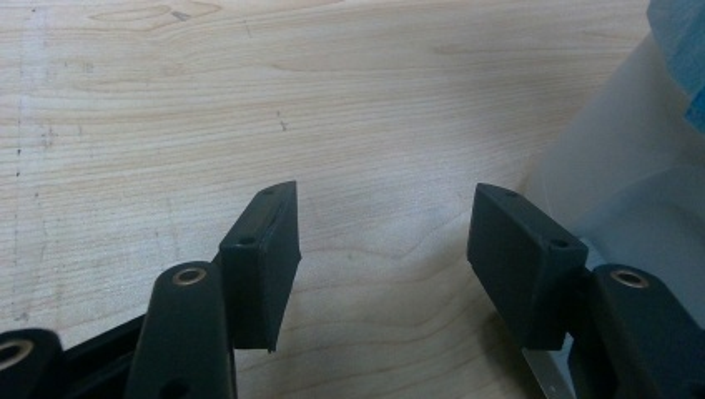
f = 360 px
Tell me whether the surface at x=278, y=20 is closer to the camera than the surface at x=429, y=165.
no

closest to cam between the surface at x=539, y=348 and the surface at x=359, y=87?
the surface at x=539, y=348

If you measured straight from the surface at x=168, y=128 to the surface at x=461, y=88 with a ruler, what would you get? Give it in inches. Round it.
6 in

is the camera less than 1 in away from the surface at x=110, y=336
no

what depth is the surface at x=168, y=128 at
Give it in inches. Round it.
6 in

Could you estimate how far the surface at x=461, y=88 is from the camera? Give it in inches. Round it.
7 in

